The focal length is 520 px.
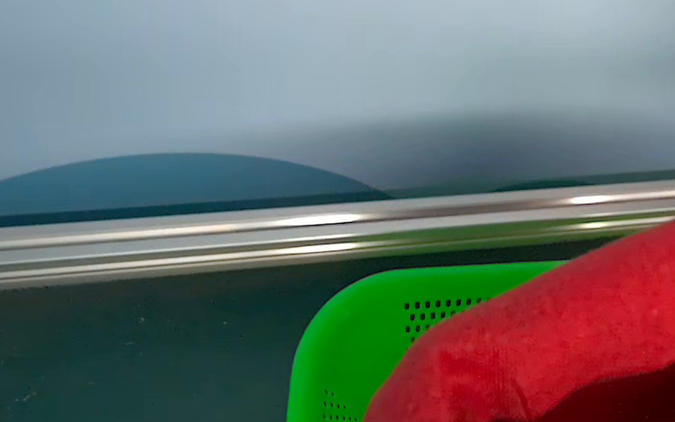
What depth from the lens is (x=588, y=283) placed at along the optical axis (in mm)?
104

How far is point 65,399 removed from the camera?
1.464ft

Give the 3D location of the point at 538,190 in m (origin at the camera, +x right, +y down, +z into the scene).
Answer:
(0.169, -0.015, 0.411)

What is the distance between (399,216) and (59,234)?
250mm

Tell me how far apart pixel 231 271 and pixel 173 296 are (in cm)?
4.6

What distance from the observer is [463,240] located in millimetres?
436

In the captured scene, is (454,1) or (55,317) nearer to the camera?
(454,1)

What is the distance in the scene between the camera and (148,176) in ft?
1.48

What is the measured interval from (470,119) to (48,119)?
0.28m

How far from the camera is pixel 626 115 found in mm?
380

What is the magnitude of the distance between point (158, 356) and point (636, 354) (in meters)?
0.40

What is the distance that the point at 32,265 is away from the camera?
46.9 cm

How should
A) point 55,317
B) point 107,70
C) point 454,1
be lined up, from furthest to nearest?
point 55,317, point 107,70, point 454,1

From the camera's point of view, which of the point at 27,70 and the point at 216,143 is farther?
the point at 216,143

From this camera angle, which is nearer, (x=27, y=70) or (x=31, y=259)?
(x=27, y=70)

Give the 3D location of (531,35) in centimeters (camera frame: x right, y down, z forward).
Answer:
(13.2, -11.2, 32.9)

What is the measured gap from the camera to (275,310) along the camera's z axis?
454 mm

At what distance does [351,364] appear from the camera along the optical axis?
0.34 meters

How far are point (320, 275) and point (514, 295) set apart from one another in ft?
1.18

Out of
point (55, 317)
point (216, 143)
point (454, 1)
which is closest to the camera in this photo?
point (454, 1)

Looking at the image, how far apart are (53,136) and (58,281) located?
0.13 m

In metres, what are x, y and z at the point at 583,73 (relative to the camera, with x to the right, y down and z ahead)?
(0.183, -0.096, 0.352)

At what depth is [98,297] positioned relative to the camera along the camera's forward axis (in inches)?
19.28
